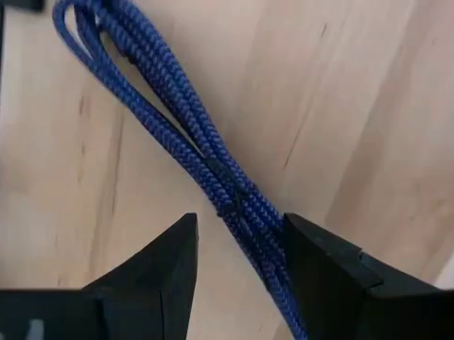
### how much further forward from fingertips to the doubled blue braid
[m] Round it.
Roughly 0.02 m.

### The gripper needs to line up with the doubled blue braid; what side-to-side move does that take? [m] Round it.
Left 0.05 m.

### From the hand camera, give the doubled blue braid's vertical offset from the gripper centerline. [m] Round it.
Up 0.07 m.

